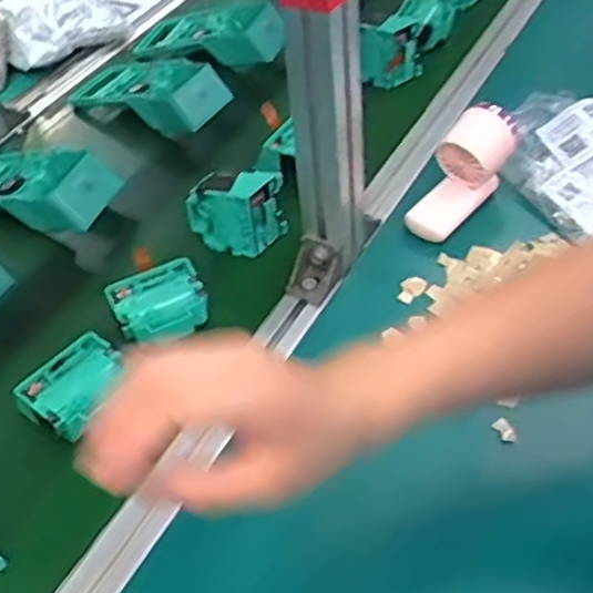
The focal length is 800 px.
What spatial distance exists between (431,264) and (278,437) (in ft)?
1.288

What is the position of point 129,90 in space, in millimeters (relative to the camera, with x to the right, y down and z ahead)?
(-187, -230, 889)

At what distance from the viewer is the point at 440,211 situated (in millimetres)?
729

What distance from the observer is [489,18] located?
39.58 inches

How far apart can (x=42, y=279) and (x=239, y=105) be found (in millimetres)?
344

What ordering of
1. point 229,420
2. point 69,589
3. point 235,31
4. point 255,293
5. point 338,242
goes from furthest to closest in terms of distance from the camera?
point 235,31 → point 255,293 → point 338,242 → point 69,589 → point 229,420

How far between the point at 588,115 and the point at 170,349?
1.814 ft

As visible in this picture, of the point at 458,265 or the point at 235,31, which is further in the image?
the point at 235,31

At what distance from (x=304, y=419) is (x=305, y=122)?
0.318 meters

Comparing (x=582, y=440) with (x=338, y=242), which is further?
(x=338, y=242)

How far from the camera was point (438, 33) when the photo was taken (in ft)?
3.042

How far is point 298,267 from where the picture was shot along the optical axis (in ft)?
2.311

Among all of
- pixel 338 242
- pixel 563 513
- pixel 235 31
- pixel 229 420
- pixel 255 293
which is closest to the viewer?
pixel 229 420

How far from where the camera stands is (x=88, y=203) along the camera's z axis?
76.1 cm

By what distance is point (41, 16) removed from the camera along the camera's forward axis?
980mm

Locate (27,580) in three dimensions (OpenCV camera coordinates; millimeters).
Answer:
(-190, 200, 576)

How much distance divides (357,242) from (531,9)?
0.522 meters

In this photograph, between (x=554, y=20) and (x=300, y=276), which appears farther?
(x=554, y=20)

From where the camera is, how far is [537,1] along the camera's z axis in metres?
1.026

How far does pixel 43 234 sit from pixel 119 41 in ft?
1.088

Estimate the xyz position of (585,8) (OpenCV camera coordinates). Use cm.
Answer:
(36.9, -36.7, 99.3)

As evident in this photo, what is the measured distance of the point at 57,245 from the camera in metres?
0.774

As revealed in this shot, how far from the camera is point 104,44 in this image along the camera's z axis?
98.3cm
